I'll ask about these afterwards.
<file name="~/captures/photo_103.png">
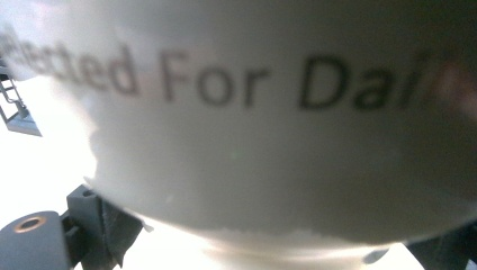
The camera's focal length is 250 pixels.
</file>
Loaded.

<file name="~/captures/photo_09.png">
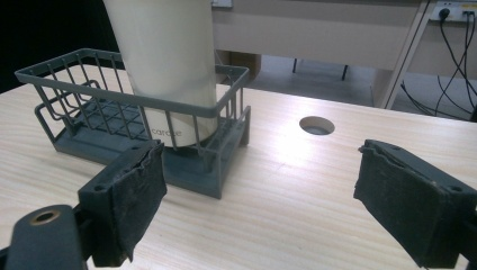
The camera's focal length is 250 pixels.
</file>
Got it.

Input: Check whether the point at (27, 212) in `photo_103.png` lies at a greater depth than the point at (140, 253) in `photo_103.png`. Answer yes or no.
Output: Yes.
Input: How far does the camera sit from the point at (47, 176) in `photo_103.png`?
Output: 0.305 meters.
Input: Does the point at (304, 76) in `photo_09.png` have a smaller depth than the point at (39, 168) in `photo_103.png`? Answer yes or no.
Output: No.
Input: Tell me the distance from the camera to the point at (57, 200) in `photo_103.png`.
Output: 0.270 meters.
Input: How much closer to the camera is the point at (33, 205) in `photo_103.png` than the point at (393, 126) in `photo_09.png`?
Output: 0.092 meters.
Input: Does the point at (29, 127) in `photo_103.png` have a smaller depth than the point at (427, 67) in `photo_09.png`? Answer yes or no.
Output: Yes.
